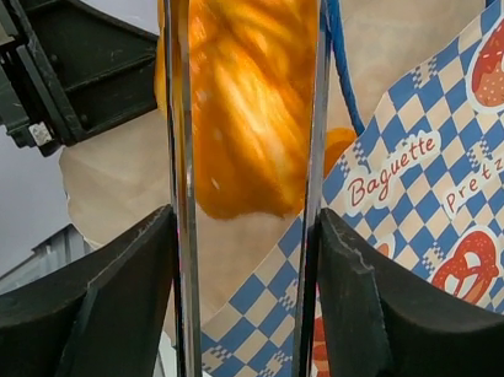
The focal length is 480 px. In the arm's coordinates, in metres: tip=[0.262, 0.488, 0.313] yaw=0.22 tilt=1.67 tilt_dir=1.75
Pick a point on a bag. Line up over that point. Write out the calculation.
Bag: at (493, 166)
Where the gripper would land: (245, 220)
Offset right in the picture ~ 0.086 m
Offset up in the picture ~ 0.069 m
Picture right, in the arm's axes = (cos(yaw), sin(yaw)) = (cos(0.22), sin(0.22)) = (0.976, 0.218)
Picture up, in the arm's axes = (-sin(yaw), cos(yaw)) = (-0.218, 0.976)
Move = offset right * picture right + offset up * picture up = 0.086 * (0.976, 0.218) + 0.069 * (-0.218, 0.976) = (0.069, 0.086) m
Target = tip + move = (0.262, 0.488) + (0.069, 0.086) = (0.331, 0.574) m
Length of the move = sqrt(0.069**2 + 0.086**2) = 0.110 m
Lined up before moving (within 0.02 m)? 0.110 >= 0.02, so no
